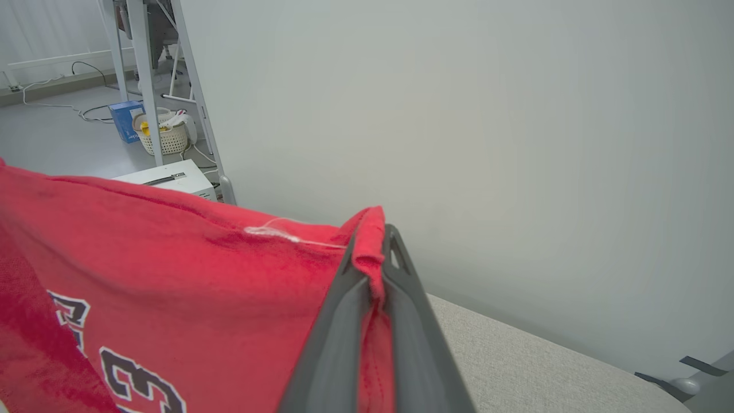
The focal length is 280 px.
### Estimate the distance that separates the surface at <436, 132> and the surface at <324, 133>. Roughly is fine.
22cm.

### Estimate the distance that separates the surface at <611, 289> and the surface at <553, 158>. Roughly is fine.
23cm.

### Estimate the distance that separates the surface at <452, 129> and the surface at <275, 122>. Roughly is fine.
37cm.

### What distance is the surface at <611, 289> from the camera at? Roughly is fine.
41cm.

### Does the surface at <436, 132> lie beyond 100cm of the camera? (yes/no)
No.

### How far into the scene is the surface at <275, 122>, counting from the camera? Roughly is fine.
60cm.

